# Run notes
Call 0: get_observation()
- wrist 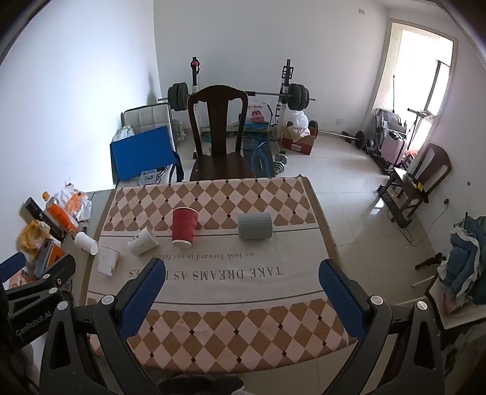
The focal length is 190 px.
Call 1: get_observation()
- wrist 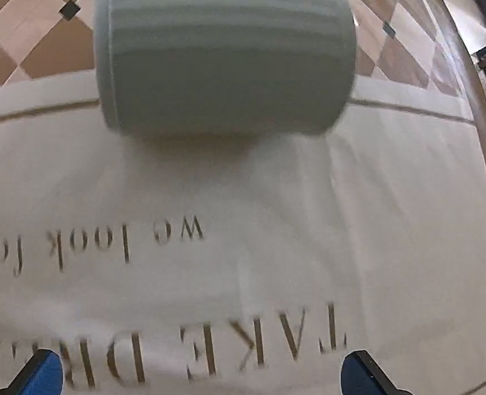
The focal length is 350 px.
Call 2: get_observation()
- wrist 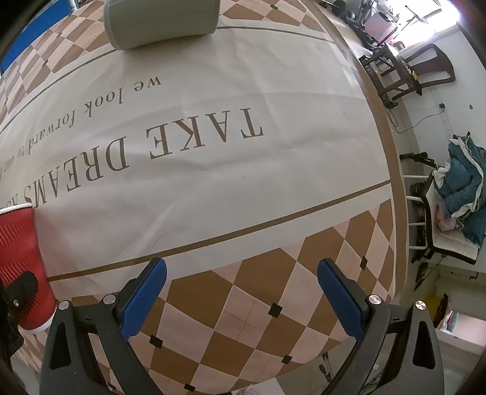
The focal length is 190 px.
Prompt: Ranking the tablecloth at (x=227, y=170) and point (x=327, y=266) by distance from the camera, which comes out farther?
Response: tablecloth at (x=227, y=170)

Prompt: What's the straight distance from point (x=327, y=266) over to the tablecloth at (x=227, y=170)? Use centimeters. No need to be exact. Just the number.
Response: 10

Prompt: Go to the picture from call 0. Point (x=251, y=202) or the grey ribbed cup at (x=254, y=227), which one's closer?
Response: grey ribbed cup at (x=254, y=227)

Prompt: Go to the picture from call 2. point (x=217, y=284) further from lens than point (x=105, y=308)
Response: yes

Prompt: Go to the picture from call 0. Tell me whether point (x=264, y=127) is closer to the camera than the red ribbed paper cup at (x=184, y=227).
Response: no

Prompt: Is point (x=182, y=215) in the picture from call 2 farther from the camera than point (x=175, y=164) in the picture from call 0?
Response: no

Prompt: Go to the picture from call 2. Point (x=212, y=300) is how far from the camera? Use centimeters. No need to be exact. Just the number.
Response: 15

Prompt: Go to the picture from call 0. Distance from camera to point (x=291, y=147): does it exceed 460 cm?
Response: no

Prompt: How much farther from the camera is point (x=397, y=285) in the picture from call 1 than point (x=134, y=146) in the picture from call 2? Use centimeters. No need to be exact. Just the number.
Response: 8

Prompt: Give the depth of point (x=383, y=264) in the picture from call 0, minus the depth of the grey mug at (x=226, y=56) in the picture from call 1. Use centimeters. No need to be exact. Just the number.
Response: 114

